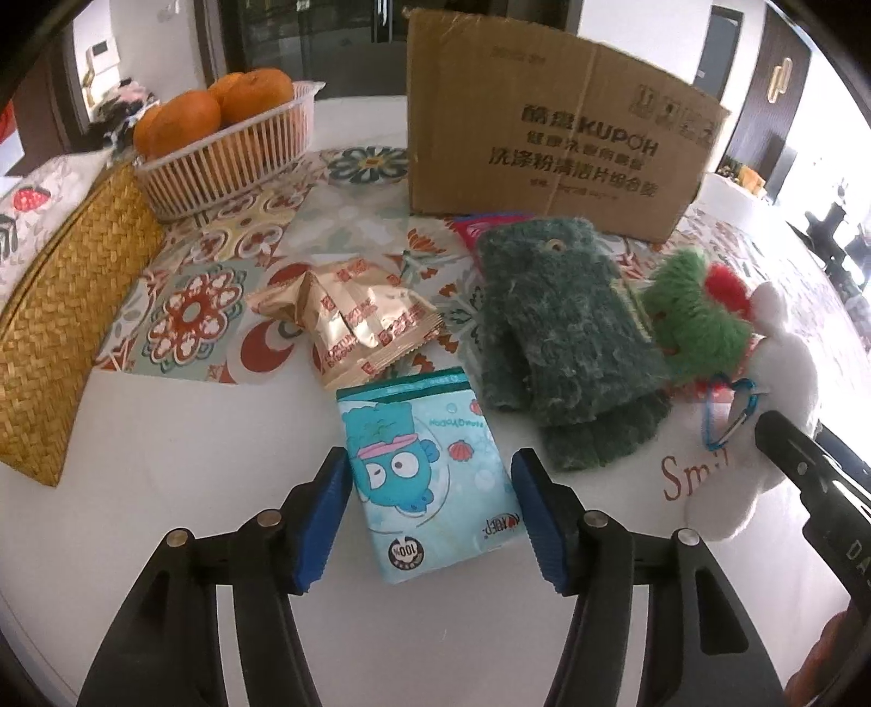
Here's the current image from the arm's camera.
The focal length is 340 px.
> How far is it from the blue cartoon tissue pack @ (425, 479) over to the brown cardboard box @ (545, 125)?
roughly 20.8 cm
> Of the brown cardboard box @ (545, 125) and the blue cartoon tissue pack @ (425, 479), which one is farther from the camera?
the brown cardboard box
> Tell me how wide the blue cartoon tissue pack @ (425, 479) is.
roughly 5.0 cm
